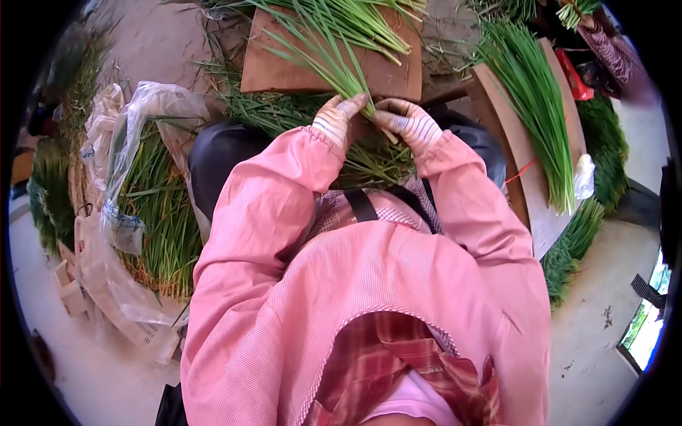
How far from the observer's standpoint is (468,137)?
1.126 ft

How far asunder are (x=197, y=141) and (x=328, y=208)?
0.266m

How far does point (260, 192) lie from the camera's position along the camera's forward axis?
0.259m

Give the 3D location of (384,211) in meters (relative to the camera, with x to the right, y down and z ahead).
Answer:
(0.062, -0.006, 0.330)

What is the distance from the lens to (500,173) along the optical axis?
33.3cm

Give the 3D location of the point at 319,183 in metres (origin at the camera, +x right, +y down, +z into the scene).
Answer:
(-0.032, -0.043, 0.283)

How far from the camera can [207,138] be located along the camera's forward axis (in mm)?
262

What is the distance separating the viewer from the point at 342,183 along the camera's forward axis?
1.743ft

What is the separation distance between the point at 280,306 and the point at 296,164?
0.184 metres

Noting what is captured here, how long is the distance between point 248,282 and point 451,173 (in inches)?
11.43

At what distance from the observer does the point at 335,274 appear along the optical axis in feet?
0.692

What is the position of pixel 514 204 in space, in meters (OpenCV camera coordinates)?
(0.481, -0.031, 0.477)

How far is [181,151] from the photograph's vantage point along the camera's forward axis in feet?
1.289

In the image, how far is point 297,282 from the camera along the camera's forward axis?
18.1 cm

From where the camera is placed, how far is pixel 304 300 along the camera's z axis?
18.0 cm
